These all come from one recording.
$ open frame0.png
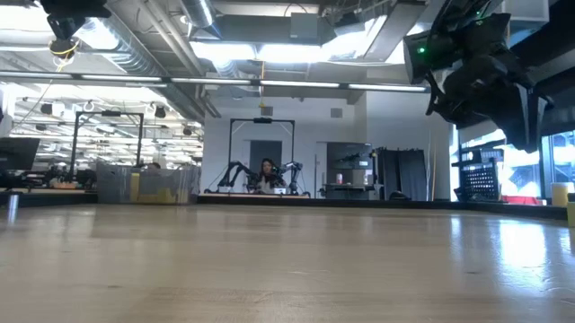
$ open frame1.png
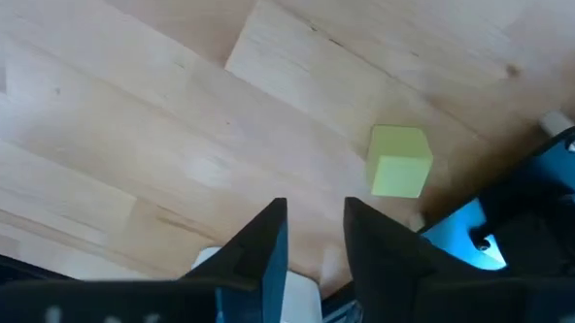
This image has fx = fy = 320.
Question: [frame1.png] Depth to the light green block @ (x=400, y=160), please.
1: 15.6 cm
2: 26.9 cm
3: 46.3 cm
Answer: 1

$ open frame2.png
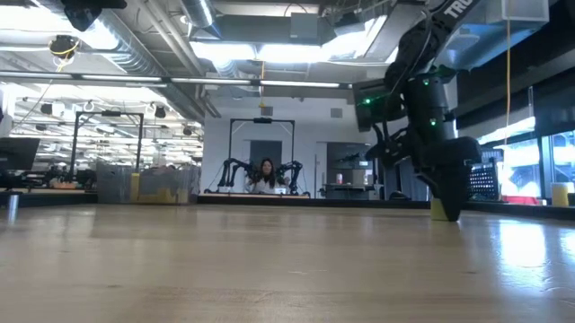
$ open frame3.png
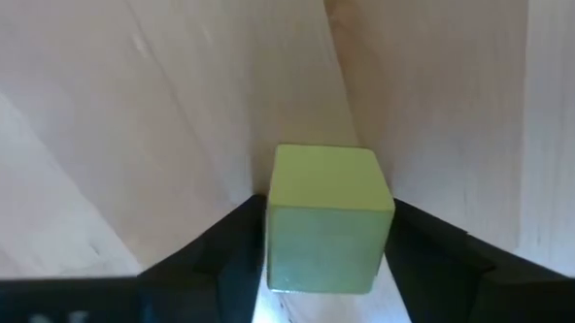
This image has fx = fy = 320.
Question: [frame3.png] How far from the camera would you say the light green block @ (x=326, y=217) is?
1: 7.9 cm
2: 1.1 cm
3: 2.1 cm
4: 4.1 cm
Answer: 1

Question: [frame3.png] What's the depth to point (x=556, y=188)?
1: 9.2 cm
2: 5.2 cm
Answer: 1

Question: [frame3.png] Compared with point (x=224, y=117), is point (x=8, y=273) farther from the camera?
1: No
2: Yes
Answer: 2

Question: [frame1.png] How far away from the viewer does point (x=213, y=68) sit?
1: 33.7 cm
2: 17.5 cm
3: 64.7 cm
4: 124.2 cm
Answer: 2

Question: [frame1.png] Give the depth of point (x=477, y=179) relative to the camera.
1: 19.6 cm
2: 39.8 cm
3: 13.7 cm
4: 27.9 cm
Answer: 1

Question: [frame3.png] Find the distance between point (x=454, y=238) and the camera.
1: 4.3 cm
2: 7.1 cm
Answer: 2

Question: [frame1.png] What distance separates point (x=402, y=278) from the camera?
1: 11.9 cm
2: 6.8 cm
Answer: 2

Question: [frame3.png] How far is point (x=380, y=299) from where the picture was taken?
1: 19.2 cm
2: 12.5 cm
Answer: 2

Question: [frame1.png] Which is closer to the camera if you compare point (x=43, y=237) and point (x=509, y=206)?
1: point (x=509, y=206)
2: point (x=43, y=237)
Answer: 1

